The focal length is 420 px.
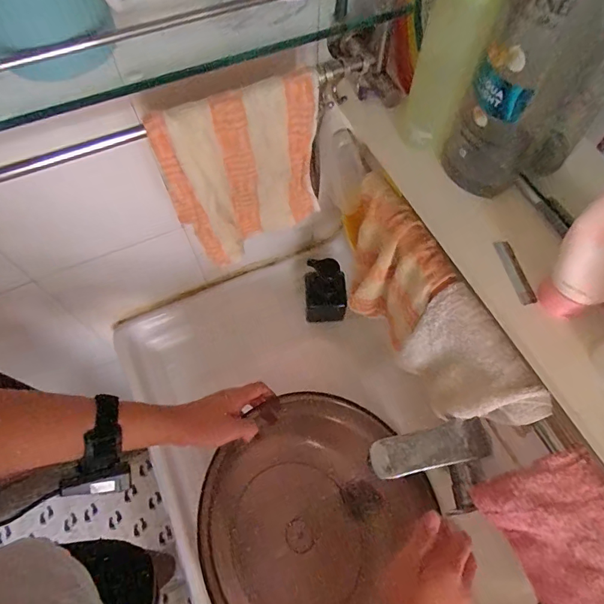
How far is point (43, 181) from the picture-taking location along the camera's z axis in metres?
0.42

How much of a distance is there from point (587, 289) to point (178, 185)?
0.35 meters

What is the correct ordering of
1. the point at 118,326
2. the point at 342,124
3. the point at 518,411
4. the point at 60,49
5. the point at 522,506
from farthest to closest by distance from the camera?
the point at 118,326 → the point at 342,124 → the point at 522,506 → the point at 518,411 → the point at 60,49

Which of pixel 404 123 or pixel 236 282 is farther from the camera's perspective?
pixel 236 282

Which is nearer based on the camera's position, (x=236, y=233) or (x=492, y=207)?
(x=492, y=207)

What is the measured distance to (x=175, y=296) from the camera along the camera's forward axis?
696 mm

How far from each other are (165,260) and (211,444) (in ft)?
0.90

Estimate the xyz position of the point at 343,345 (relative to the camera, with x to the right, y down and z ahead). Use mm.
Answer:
(70, 74, 724)

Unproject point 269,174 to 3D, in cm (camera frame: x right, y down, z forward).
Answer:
(-3.5, -13.6, 45.2)

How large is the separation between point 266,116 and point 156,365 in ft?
1.56

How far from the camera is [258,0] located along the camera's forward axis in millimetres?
278

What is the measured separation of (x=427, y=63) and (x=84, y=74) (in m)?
0.25

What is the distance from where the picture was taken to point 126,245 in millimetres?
561

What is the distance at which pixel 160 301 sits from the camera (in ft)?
2.25

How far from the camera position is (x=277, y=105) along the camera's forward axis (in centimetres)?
37.9

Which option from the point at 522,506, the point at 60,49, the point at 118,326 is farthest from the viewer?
the point at 118,326

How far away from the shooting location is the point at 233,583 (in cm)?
54.1

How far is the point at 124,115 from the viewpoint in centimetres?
40.4

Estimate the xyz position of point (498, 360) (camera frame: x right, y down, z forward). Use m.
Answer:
(0.172, 0.051, 0.370)

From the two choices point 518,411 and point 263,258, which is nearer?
point 518,411

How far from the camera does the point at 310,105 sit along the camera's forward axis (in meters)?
0.39

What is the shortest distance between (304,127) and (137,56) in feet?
0.57

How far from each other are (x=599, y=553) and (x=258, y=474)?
405 millimetres
